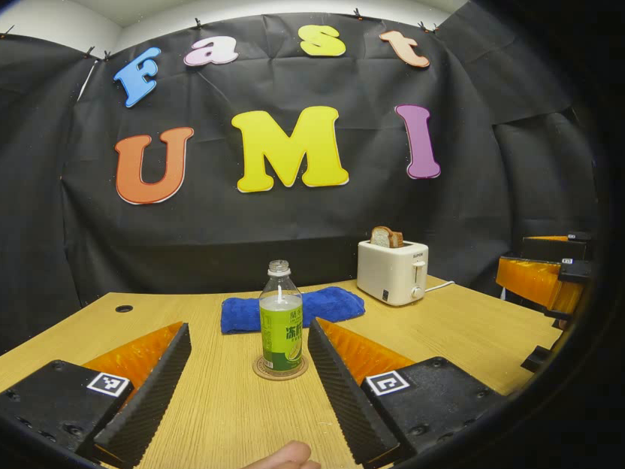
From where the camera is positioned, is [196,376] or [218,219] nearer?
[196,376]

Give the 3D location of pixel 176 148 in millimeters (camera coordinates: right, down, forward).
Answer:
(-398, -301, 597)

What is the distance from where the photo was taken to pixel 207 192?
2.005 ft

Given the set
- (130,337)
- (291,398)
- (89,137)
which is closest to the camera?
(291,398)

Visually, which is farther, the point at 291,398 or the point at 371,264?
the point at 371,264

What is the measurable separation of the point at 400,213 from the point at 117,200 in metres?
0.90

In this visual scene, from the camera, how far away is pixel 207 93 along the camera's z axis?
0.62m

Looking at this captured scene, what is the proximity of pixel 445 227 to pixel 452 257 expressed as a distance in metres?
0.12

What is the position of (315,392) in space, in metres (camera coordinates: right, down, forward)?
(0.021, 0.234, 0.254)

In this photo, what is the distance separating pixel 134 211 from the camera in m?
0.56

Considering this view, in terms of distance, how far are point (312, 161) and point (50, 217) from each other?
2.820 feet

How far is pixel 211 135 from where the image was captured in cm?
61.9

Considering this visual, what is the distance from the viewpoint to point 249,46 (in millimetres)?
630

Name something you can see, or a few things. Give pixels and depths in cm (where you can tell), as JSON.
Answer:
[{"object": "water bottle", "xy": [282, 317]}, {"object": "light wooden table", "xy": [226, 418]}, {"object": "round coaster", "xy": [281, 376], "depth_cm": 28.3}, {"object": "white toaster", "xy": [393, 271], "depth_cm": 53.6}]

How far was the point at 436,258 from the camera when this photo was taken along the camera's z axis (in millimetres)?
760

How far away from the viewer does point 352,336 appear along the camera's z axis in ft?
0.40

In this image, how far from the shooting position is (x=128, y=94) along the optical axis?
0.56m

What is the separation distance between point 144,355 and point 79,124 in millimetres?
995
